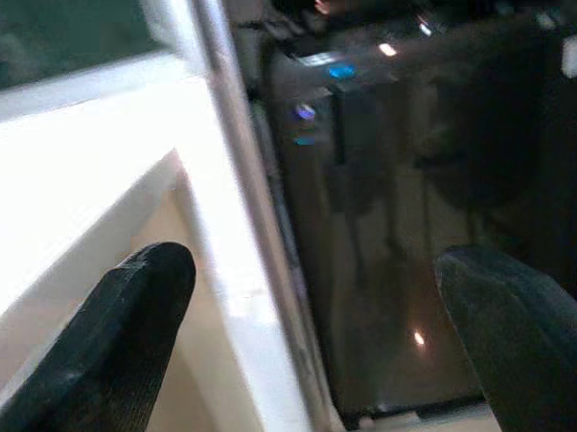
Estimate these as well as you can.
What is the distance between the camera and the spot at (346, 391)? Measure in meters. 0.854 m
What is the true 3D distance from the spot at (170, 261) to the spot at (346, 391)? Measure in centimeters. 86.7 cm
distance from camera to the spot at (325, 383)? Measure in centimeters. 85.1 cm
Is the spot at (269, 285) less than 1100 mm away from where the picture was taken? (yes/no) yes
